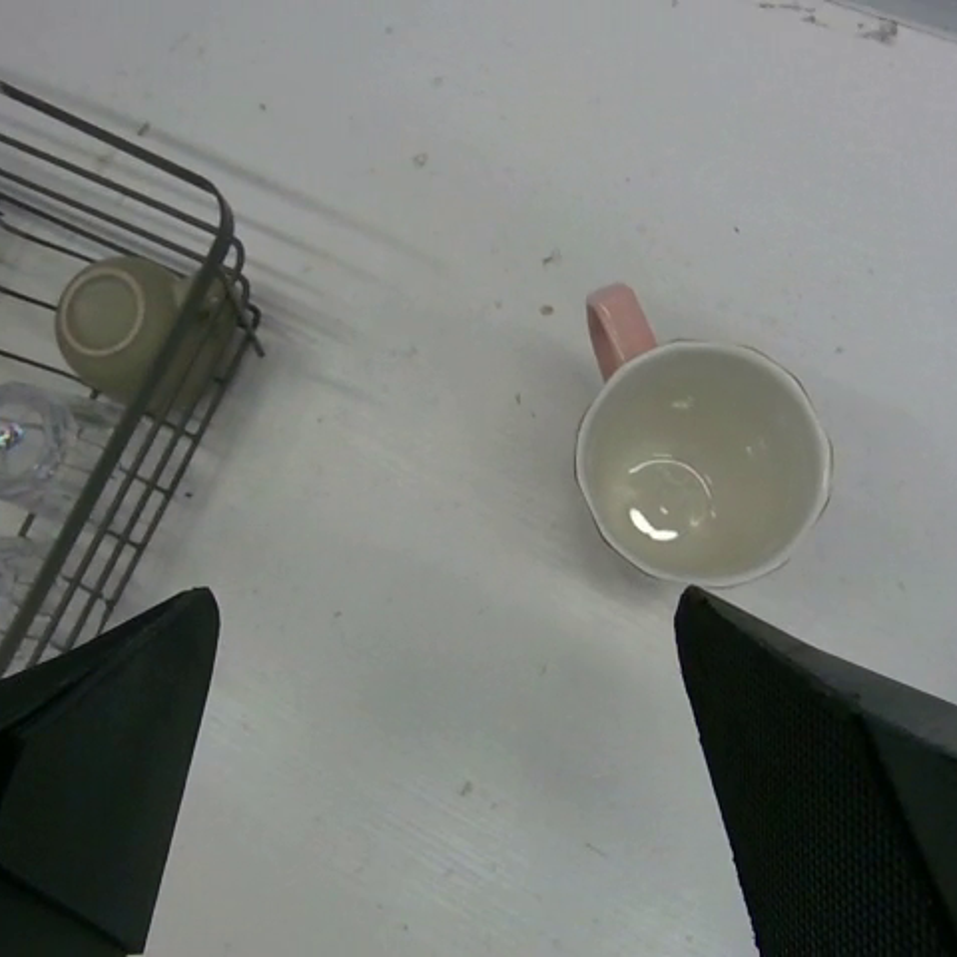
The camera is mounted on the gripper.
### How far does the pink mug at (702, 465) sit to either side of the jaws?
0.104 meters right

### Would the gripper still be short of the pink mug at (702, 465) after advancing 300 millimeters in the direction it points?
No

